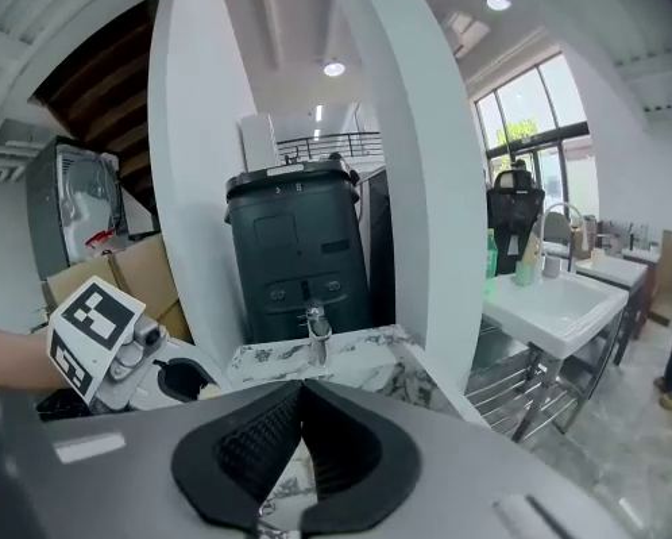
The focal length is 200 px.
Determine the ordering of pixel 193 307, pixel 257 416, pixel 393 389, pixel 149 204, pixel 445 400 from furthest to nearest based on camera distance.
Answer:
1. pixel 149 204
2. pixel 193 307
3. pixel 393 389
4. pixel 445 400
5. pixel 257 416

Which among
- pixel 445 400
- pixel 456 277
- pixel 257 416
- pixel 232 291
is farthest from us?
pixel 232 291

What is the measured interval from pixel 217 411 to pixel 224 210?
47.57 inches

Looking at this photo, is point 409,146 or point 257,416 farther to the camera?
point 409,146

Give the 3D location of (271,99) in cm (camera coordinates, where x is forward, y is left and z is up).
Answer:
(406.7, 142.0, 420.9)

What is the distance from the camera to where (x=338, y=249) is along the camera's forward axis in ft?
2.65

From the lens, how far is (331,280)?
824 millimetres

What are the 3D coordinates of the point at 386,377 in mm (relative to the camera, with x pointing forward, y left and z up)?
(459, -129, -261)

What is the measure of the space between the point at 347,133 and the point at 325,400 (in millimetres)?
6168

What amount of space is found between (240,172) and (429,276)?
1599 mm

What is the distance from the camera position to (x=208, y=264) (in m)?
0.78

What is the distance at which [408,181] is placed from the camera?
56.4cm

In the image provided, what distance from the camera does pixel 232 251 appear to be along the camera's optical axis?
1.07 meters

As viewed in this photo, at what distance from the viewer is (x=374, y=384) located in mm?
459

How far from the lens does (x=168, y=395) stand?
12.5 centimetres

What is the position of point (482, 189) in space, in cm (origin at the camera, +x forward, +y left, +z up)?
(51.2, -41.8, 22.7)

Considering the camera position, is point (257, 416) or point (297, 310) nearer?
point (257, 416)

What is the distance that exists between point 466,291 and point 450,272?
9.3cm

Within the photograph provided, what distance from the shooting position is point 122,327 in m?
0.12

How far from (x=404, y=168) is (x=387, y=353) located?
0.52 m

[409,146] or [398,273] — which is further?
[398,273]

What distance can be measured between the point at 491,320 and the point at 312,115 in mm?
5990

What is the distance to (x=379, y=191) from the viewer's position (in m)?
1.02
